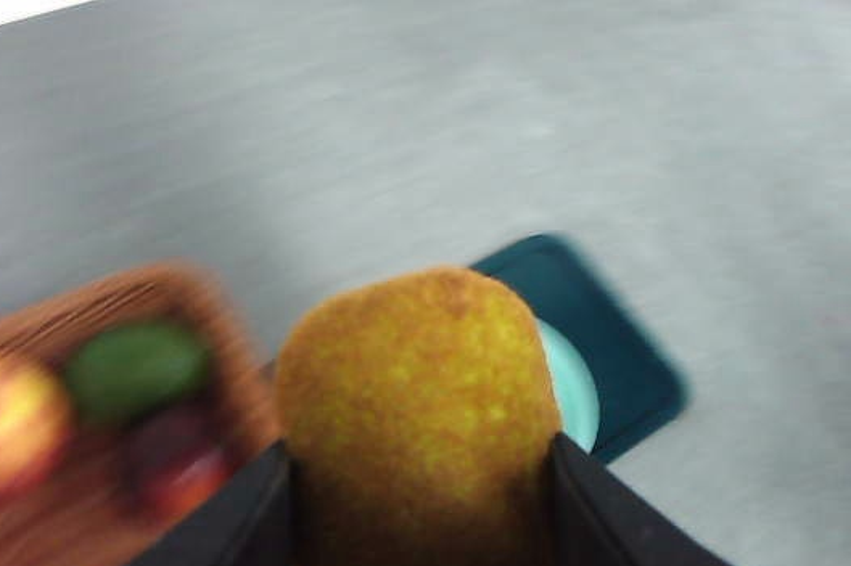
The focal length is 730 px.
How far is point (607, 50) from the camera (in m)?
0.671
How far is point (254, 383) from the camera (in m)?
0.404
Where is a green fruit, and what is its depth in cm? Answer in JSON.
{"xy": [135, 369], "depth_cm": 39.6}
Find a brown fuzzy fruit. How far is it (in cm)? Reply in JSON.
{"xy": [419, 406], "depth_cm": 10.4}
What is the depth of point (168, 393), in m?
0.397
